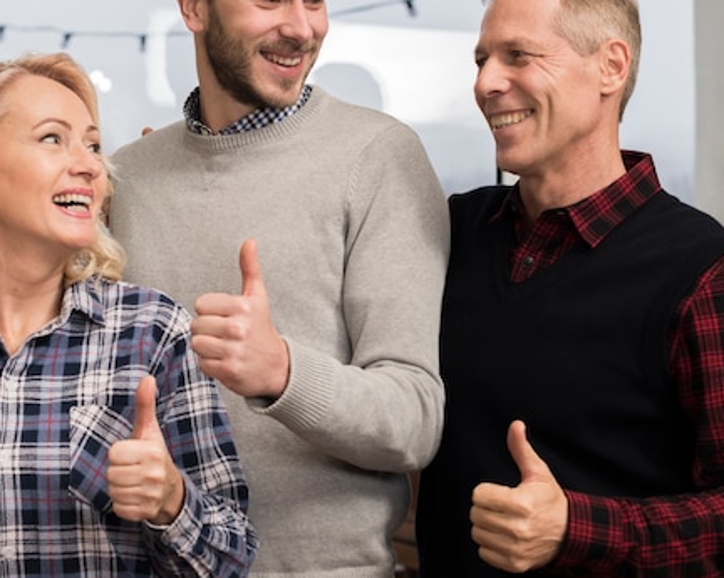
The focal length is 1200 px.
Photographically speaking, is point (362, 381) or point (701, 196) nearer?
point (362, 381)

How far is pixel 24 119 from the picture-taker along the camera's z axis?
1.63m

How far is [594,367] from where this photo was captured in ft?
5.30

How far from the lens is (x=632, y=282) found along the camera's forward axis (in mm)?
1620

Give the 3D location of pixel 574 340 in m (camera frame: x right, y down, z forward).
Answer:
(0.28, 0.07, 1.63)

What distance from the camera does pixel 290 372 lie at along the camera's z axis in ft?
4.85

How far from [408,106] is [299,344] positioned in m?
1.07

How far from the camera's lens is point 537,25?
67.7 inches

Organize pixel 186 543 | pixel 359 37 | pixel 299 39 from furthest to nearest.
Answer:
1. pixel 359 37
2. pixel 299 39
3. pixel 186 543

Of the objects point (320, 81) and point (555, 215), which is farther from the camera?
point (320, 81)

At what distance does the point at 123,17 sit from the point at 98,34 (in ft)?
0.20

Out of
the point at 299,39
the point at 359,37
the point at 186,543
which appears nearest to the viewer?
the point at 186,543

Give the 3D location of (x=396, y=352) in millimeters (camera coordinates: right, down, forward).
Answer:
(46, 85, 1624)

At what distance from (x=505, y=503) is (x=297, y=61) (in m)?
0.73

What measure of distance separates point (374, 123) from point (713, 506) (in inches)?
28.6

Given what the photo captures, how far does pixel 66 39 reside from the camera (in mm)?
2415

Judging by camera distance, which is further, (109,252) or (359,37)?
(359,37)

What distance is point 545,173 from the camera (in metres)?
1.74

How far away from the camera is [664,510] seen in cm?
154

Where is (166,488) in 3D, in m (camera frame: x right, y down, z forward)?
(-0.23, 0.24, 1.42)

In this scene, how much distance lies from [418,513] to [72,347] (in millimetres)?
585

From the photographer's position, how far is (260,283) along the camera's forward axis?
1476mm

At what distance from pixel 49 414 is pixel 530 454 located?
2.02 feet
